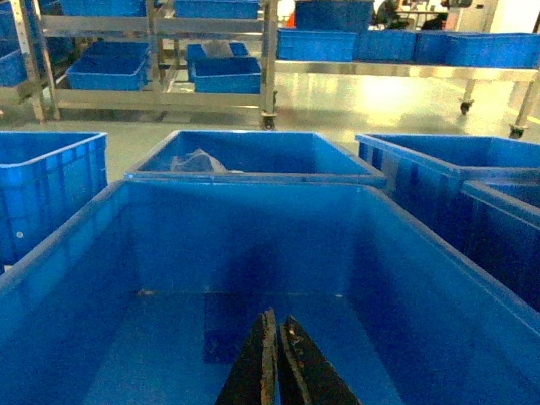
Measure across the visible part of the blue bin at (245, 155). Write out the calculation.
Actual size ≈ 34.1 cm
Edges: (149, 152), (360, 159)
Size in pixels = √((360 − 149)² + (159 − 152)²) = 211 px
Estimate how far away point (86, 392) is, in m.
0.371
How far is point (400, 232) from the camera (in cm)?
38.7
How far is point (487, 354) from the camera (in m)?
0.253
